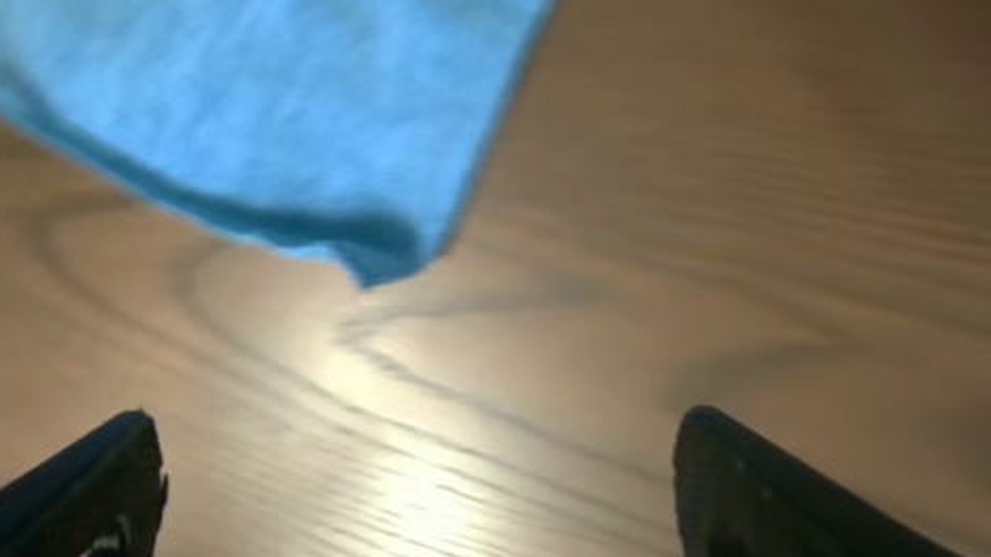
Euclidean distance to the cloth at <241, 3> from fingertips ... 10.5in
